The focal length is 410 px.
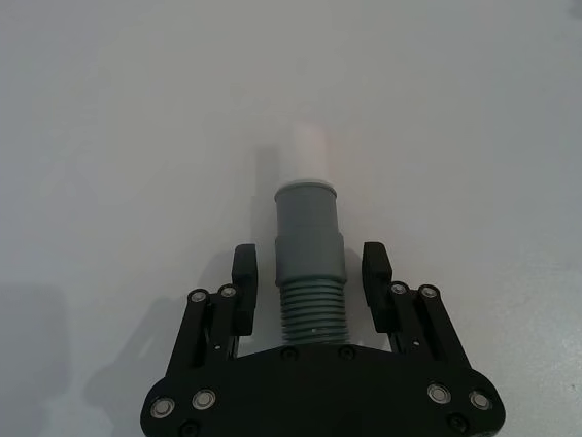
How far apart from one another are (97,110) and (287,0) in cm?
10.6

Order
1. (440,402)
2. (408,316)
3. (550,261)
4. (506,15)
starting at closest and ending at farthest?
(440,402) → (408,316) → (550,261) → (506,15)

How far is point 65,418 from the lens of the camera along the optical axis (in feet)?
0.464

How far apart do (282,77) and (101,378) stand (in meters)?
0.143

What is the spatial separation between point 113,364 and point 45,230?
59 millimetres

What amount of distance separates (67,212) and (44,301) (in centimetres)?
3.5

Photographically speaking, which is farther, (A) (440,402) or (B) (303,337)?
(B) (303,337)

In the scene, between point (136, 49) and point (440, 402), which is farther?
point (136, 49)

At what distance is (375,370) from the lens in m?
0.107

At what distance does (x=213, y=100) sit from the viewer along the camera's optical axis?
0.582 ft

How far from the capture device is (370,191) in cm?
16.8

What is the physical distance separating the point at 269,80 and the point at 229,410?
13.8cm

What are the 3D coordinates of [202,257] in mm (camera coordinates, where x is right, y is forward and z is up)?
(-35, 161, -15)

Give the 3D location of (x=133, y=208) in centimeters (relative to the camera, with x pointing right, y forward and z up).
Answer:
(-6.3, 16.3, 0.4)

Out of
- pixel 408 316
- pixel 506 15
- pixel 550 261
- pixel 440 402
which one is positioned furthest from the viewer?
pixel 506 15

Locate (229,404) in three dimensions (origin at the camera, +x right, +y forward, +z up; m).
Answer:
(-0.015, 0.098, -0.045)

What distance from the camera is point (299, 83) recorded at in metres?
0.183

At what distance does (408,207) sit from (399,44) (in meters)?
0.086

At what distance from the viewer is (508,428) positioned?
0.144 m

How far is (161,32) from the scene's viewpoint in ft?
0.613

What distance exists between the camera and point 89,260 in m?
0.156

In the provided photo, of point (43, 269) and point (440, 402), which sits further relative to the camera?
point (43, 269)

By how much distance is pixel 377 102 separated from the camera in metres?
0.184
